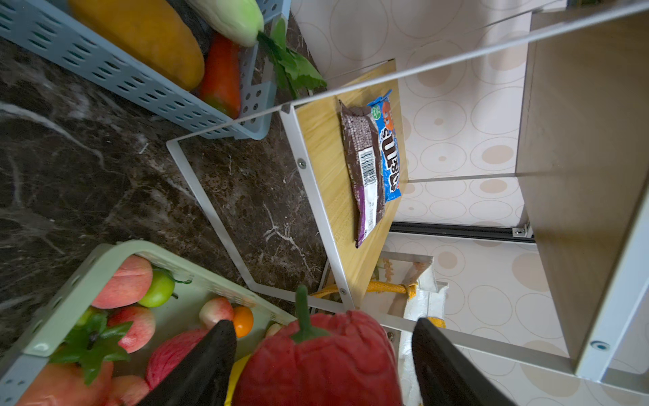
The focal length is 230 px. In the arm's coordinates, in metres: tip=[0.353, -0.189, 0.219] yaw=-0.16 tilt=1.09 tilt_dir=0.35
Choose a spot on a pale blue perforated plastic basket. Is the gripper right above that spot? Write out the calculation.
Pale blue perforated plastic basket: pixel (138, 83)
Going straight down, the gripper lands at: (141, 272)
Error right in the picture ≈ 0.000 m
Error up in the picture ≈ 0.135 m
Picture right, in the arm's axes = (cos(yaw), sin(yaw)) = (cos(-0.16), sin(-0.16)) = (0.987, -0.159)
Picture up, in the arm's axes = (-sin(yaw), cos(yaw)) = (0.159, 0.987)
Move = error right · picture right + error up · picture up = 0.000 · (0.987, -0.159) + 0.135 · (0.159, 0.987) = (0.021, 0.133) m
Goal = tip + move = (0.353, -0.189) + (0.021, 0.133) = (0.374, -0.056) m
Distance to move = √(0.021² + 0.133²) = 0.135 m
Lined up (within 0.02 m)? 0.135 ≥ 0.02, so no
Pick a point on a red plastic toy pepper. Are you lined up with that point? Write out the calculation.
Red plastic toy pepper: pixel (328, 362)
Going straight down, the gripper lands at: (141, 272)
Error right in the picture ≈ -0.016 m (as if seen from straight overhead; perspective puts the point's pixel right of the landing spot)
Error up in the picture ≈ 0.003 m
Picture right, in the arm's axes = (cos(yaw), sin(yaw)) = (cos(-0.16), sin(-0.16)) = (0.987, -0.159)
Picture up, in the arm's axes = (-sin(yaw), cos(yaw)) = (0.159, 0.987)
Move = error right · picture right + error up · picture up = -0.016 · (0.987, -0.159) + 0.003 · (0.159, 0.987) = (-0.015, 0.006) m
Goal = tip + move = (0.353, -0.189) + (-0.015, 0.006) = (0.338, -0.183) m
Distance to move = √((-0.015)² + 0.006²) = 0.016 m
Lined up (within 0.02 m)? 0.016 < 0.02, so yes
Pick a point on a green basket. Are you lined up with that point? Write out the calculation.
Green basket: pixel (77, 298)
Going straight down, the gripper lands at: (141, 272)
Error right in the picture ≈ -0.042 m
Error up in the picture ≈ 0.003 m
Picture right, in the arm's axes = (cos(yaw), sin(yaw)) = (cos(-0.16), sin(-0.16)) = (0.987, -0.159)
Picture up, in the arm's axes = (-sin(yaw), cos(yaw)) = (0.159, 0.987)
Move = error right · picture right + error up · picture up = -0.042 · (0.987, -0.159) + 0.003 · (0.159, 0.987) = (-0.041, 0.010) m
Goal = tip + move = (0.353, -0.189) + (-0.041, 0.010) = (0.312, -0.179) m
Distance to move = √((-0.041)² + 0.010²) = 0.042 m
Lined up (within 0.02 m)? 0.042 ≥ 0.02, so no
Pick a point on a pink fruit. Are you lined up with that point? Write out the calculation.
Pink fruit: pixel (138, 315)
Going straight down, the gripper lands at: (141, 272)
Error right in the picture ≈ 0.003 m
Error up in the picture ≈ -0.036 m
Picture right, in the arm's axes = (cos(yaw), sin(yaw)) = (cos(-0.16), sin(-0.16)) = (0.987, -0.159)
Picture up, in the arm's axes = (-sin(yaw), cos(yaw)) = (0.159, 0.987)
Move = error right · picture right + error up · picture up = 0.003 · (0.987, -0.159) + (-0.036) · (0.159, 0.987) = (-0.003, -0.036) m
Goal = tip + move = (0.353, -0.189) + (-0.003, -0.036) = (0.350, -0.225) m
Distance to move = √((-0.003)² + (-0.036)²) = 0.036 m
Lined up (within 0.02 m)? 0.036 ≥ 0.02, so no
